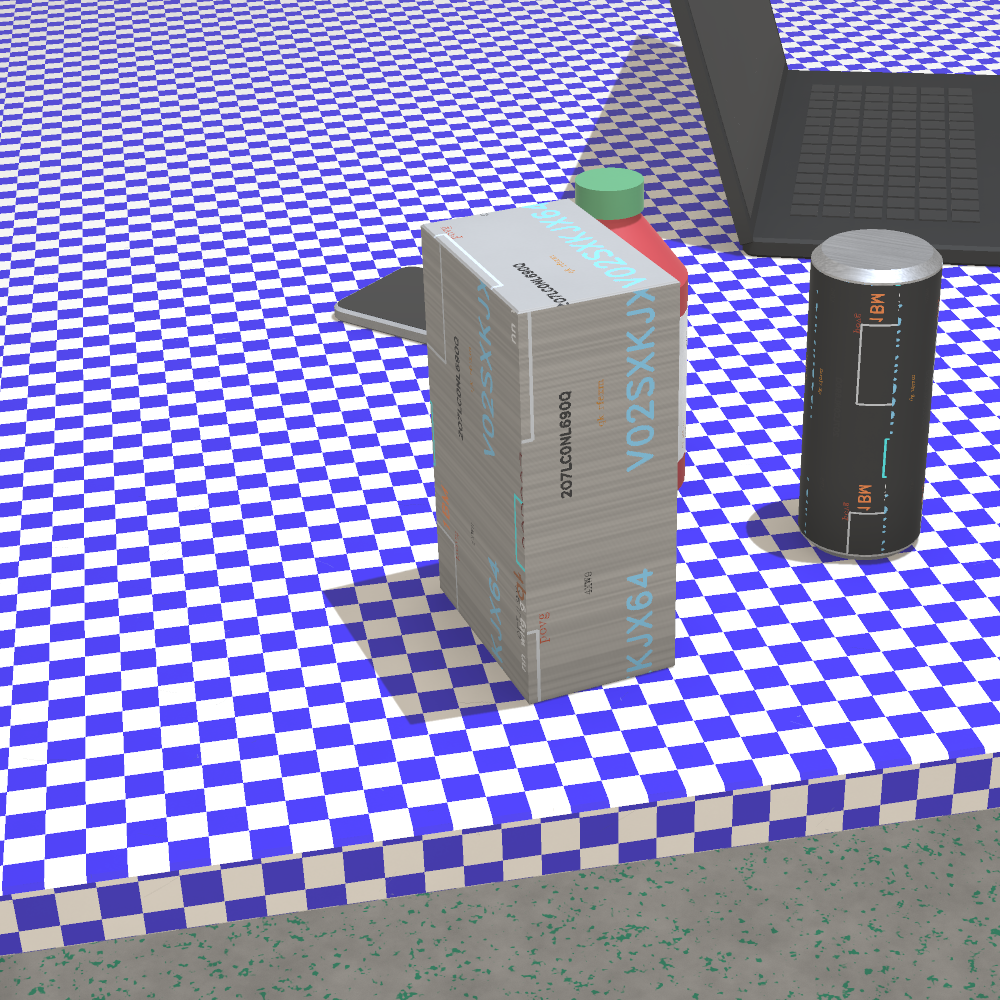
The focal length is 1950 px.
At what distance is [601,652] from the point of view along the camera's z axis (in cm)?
75.6

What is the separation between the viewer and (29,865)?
2.226 feet

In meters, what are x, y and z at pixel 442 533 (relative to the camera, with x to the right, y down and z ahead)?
(-0.024, 0.014, 0.811)

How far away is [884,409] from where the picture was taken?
0.802 meters

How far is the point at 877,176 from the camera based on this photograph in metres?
1.225

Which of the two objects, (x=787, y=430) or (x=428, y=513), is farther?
(x=787, y=430)

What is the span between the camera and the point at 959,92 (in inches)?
53.96

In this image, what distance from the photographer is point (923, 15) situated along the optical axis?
1.596 meters

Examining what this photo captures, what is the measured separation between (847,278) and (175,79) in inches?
33.61

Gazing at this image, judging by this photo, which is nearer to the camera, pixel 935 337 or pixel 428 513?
pixel 935 337

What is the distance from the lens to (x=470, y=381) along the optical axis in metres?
0.736

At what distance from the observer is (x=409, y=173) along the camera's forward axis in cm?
129.7

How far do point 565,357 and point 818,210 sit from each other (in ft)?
1.746

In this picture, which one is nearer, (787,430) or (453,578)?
(453,578)

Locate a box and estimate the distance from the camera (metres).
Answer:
(554,443), 0.704 metres

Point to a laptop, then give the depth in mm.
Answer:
[841,142], 1284 mm

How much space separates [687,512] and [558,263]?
204mm

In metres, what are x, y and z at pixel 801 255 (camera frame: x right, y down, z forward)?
(0.176, -0.143, 1.141)

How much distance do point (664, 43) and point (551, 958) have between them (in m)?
0.898
